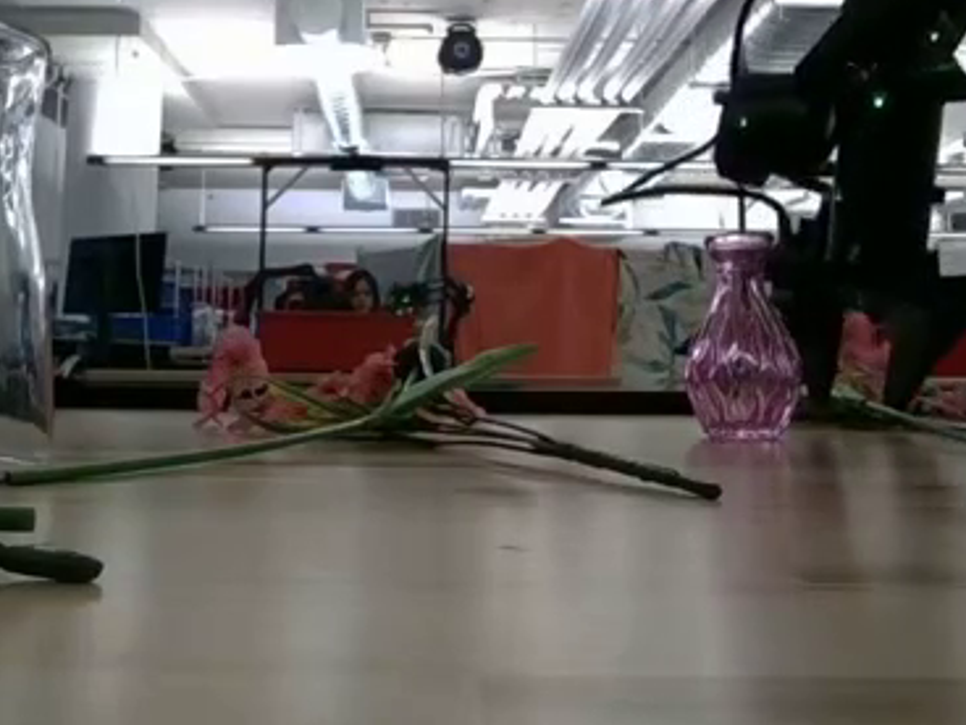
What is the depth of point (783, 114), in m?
0.558
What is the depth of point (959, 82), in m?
0.499
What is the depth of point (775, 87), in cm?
58.2
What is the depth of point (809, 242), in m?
0.565
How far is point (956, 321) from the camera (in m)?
0.508
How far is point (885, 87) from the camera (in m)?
0.518
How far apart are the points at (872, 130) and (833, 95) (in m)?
0.042
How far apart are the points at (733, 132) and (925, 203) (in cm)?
12.5
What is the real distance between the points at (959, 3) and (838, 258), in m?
0.164
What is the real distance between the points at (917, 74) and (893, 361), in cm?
17.7
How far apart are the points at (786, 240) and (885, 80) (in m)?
0.117
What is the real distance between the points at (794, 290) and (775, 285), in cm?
2.0
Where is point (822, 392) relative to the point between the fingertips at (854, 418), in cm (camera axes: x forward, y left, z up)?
-1.1, 2.5, 1.8
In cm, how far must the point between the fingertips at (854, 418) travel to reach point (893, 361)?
4.7
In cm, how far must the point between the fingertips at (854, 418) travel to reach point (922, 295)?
8.8
